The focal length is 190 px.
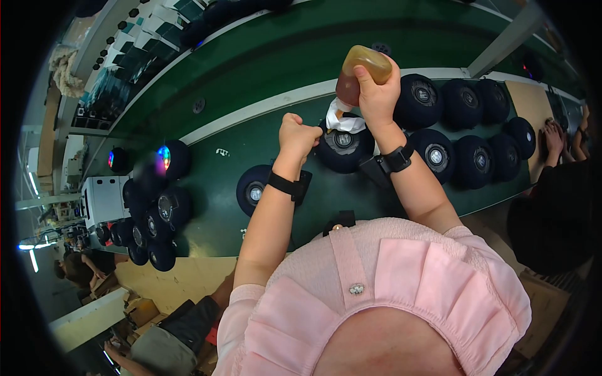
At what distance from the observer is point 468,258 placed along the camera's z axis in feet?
0.48

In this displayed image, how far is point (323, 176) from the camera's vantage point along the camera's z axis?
1.646ft

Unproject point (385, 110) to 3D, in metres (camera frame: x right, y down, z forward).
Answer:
(0.116, -0.121, 0.261)

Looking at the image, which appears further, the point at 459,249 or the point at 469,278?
the point at 459,249

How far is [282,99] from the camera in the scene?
0.48 m

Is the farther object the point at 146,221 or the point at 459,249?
the point at 146,221

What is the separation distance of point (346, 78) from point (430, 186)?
0.23 m

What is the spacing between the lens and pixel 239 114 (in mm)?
513

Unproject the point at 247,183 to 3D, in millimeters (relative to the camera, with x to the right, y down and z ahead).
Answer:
(-146, -14, 432)

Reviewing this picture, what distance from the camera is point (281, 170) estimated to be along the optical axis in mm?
316

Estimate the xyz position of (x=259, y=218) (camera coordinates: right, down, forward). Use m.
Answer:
(-0.083, 0.047, 0.307)

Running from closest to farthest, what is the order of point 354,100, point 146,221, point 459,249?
1. point 459,249
2. point 354,100
3. point 146,221

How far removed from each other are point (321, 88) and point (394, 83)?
0.854ft

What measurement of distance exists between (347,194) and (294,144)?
0.22 metres

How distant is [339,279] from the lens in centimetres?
19.3

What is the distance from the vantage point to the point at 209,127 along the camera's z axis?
1.771 feet

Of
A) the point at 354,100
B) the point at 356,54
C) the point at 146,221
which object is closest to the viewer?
the point at 356,54

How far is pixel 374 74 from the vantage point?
9.02 inches

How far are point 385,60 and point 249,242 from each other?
356mm

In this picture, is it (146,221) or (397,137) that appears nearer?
(397,137)

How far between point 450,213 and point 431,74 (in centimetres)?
38.9

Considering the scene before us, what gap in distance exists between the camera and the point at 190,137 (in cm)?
55.2

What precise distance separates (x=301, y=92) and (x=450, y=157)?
16.00 inches
